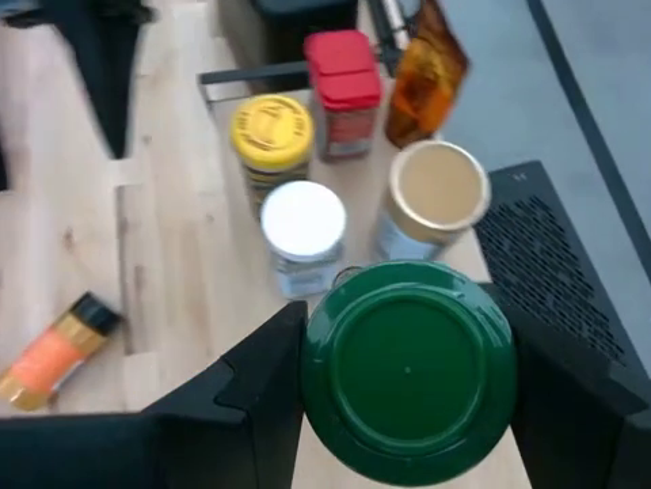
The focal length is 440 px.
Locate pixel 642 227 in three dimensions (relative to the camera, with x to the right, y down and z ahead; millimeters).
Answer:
(1036, -56, 1353)

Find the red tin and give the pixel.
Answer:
(341, 84)

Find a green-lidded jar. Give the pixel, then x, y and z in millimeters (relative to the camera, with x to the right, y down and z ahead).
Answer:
(408, 370), at (17, 25, 86)

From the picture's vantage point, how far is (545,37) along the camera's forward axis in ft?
5.30

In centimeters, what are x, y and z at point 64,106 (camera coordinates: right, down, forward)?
(-31.8, -16.8, 56.3)

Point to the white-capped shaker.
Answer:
(301,224)

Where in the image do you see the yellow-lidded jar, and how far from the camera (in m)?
(270, 135), 0.262 m

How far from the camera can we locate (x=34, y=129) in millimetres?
550

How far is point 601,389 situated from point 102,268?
515mm

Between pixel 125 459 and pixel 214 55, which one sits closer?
pixel 125 459

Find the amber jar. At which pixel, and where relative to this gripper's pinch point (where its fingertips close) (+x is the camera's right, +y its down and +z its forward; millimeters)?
(425, 65), offset (56, -153, 217)

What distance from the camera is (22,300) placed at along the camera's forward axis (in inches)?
18.87

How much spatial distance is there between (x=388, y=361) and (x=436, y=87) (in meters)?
0.28

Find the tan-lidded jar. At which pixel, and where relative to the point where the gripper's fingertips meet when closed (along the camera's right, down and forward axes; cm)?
[438, 192], offset (4.7, -4.9, 14.4)

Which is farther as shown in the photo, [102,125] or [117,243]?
[117,243]

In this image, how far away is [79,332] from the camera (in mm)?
427

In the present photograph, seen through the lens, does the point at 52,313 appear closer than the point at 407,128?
No

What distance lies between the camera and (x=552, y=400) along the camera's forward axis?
73mm

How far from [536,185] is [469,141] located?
74.3 centimetres

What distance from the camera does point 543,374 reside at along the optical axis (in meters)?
0.08

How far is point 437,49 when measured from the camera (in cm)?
30.4

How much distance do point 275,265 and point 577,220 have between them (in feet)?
4.52

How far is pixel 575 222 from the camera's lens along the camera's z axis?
53.31 inches
